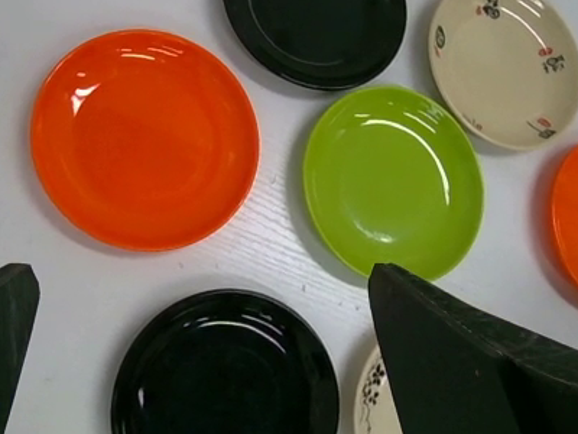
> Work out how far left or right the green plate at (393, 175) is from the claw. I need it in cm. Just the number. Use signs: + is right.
13.7
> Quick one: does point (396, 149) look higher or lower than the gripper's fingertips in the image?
Higher
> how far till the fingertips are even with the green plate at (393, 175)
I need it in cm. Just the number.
21.1
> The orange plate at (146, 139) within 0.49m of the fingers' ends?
Yes
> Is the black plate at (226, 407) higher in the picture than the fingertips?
No
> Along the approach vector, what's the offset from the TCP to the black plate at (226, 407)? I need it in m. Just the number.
0.051
